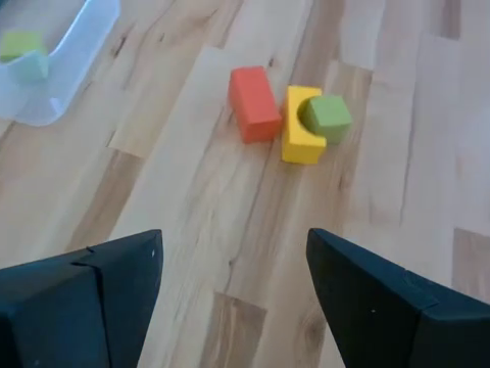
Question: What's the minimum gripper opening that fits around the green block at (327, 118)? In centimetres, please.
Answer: about 4.1 cm

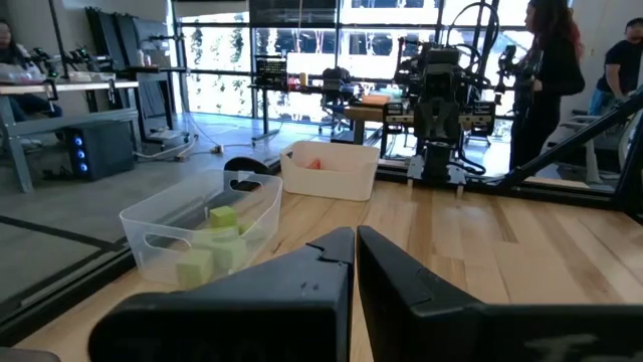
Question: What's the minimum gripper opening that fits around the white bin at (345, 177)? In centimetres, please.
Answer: about 18.3 cm

